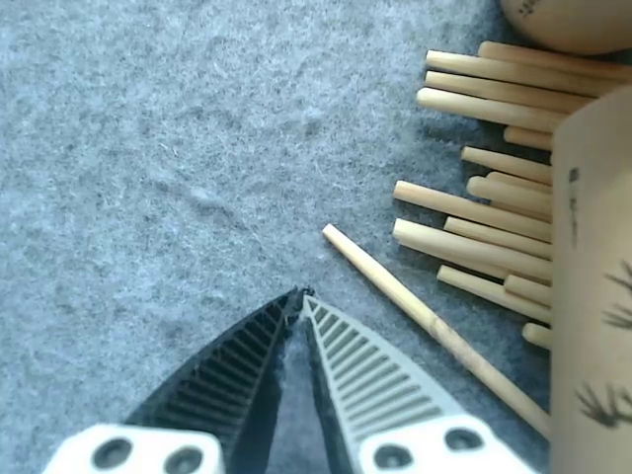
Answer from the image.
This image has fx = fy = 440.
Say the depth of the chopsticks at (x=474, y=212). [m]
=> ~0.127 m
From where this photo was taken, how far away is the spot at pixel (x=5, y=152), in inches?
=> ~6.0 in
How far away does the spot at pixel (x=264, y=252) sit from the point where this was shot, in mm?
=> ~138 mm
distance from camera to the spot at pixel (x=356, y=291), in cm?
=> ~13.3 cm
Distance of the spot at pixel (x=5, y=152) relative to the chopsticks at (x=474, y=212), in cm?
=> ~15.4 cm
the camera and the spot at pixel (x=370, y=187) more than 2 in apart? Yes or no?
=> yes
